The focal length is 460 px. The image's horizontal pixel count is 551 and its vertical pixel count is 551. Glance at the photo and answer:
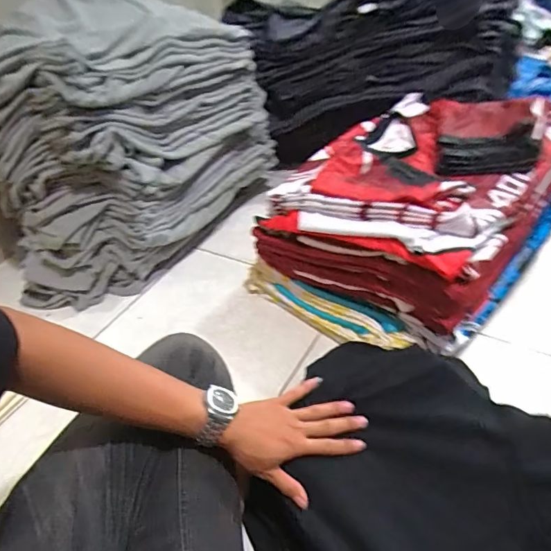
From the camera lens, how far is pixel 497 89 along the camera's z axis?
1180 mm

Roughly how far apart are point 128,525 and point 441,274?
1.671ft

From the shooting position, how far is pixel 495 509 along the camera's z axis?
47.0 centimetres

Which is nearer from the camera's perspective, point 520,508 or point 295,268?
point 520,508

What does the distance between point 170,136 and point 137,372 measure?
1.984ft

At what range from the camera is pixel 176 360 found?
1.877ft

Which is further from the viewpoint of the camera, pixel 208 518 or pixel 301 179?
pixel 301 179

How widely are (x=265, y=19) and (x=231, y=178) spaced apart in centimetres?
33.5

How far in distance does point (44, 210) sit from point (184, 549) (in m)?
0.67

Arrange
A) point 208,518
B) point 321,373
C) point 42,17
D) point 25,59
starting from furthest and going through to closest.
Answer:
point 42,17
point 25,59
point 321,373
point 208,518

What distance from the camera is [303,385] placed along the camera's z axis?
1.948ft

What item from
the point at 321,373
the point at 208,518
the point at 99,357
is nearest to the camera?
the point at 99,357

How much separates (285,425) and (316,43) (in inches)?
34.12

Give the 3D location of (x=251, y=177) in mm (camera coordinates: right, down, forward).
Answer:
(-61, -236, 1168)

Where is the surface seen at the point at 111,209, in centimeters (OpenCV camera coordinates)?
(-30.9, -11.9, 87.2)

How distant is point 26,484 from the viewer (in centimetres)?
46.7

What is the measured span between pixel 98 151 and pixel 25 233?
0.778 feet

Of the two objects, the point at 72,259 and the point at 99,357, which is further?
the point at 72,259

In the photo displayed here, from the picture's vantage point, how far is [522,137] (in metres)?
0.85

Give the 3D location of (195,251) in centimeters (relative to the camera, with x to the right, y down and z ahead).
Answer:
(-19.0, -5.1, 108.5)

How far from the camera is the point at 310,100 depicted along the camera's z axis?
3.745 ft

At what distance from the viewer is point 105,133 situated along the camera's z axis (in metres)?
0.80

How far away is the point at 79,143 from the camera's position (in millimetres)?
787
